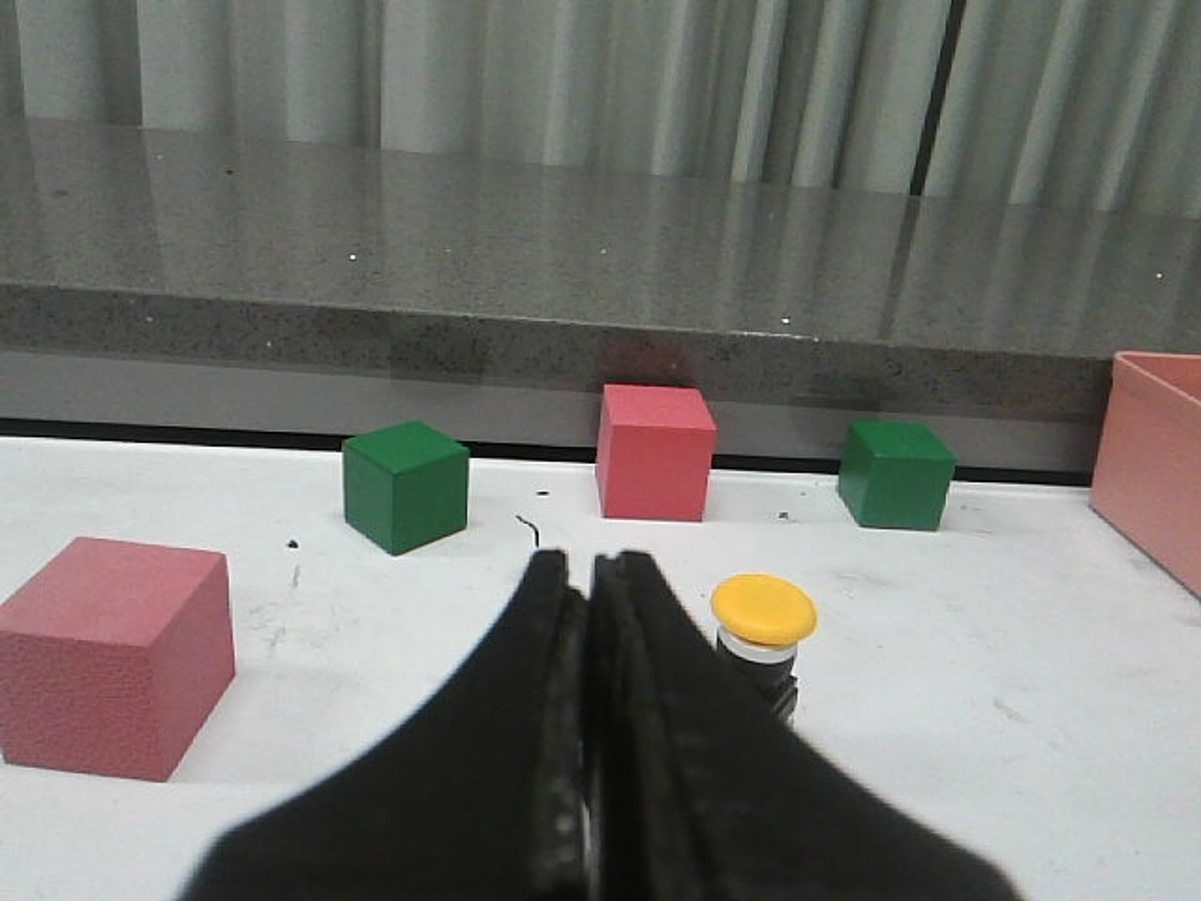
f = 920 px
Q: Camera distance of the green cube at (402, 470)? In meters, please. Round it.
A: Around 0.46 m.
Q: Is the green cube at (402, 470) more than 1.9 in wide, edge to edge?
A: yes
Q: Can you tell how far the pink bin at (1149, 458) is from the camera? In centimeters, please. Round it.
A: 54 cm.
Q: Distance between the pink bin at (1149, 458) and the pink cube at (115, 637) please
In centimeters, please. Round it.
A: About 53 cm.
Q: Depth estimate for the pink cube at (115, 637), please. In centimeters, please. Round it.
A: 31 cm, roughly.
